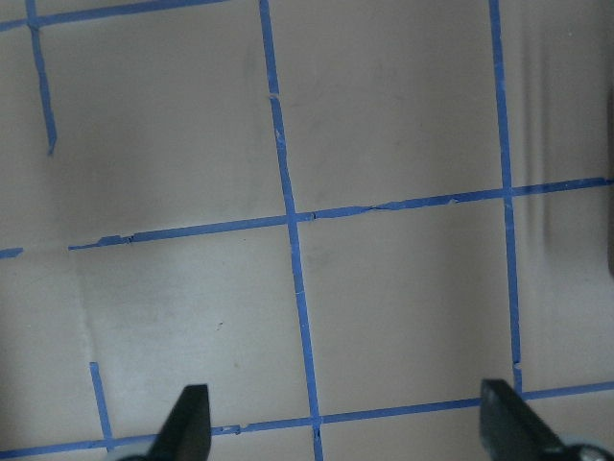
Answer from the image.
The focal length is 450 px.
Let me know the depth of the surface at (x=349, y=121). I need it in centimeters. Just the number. 47.7
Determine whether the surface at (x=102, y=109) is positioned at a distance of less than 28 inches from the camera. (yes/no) Yes.
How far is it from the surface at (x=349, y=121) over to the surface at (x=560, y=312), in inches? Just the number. 12.7
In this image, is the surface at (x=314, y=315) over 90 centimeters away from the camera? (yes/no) No.
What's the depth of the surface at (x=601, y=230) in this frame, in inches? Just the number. 19.4
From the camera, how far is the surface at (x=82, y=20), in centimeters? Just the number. 46.4
